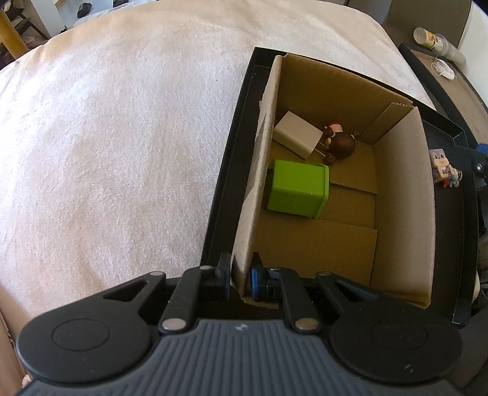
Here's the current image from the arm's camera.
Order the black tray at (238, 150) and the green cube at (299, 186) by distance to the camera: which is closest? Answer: The green cube.
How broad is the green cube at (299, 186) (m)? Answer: 0.049 metres.
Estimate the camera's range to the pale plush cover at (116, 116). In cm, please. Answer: 25.1 centimetres.
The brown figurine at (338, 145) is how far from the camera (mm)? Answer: 219 millimetres.
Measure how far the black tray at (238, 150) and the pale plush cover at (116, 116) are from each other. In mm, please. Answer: 172 millimetres.
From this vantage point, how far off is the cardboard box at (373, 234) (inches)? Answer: 8.4 inches.
